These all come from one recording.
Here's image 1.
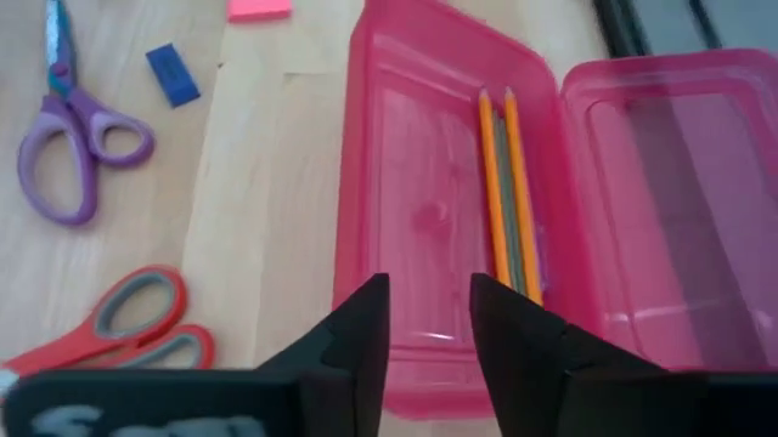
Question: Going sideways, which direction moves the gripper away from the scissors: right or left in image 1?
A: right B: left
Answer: A: right

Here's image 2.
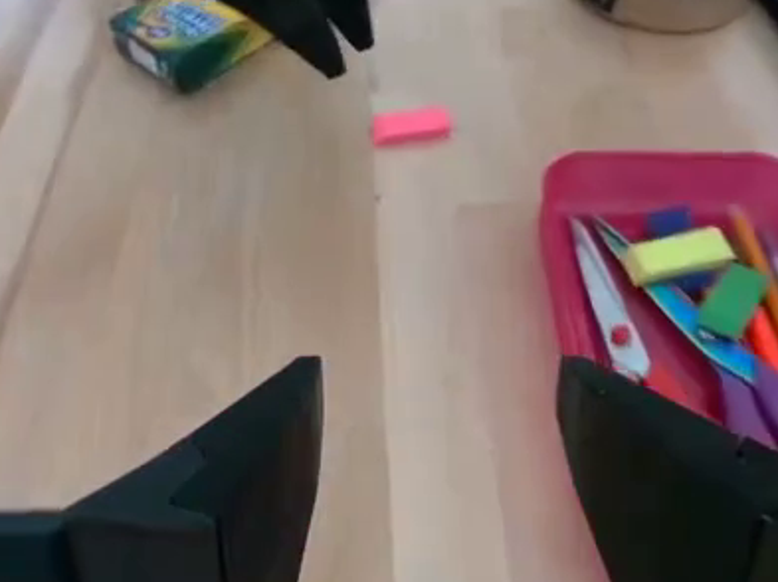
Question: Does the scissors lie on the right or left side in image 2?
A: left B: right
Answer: B: right

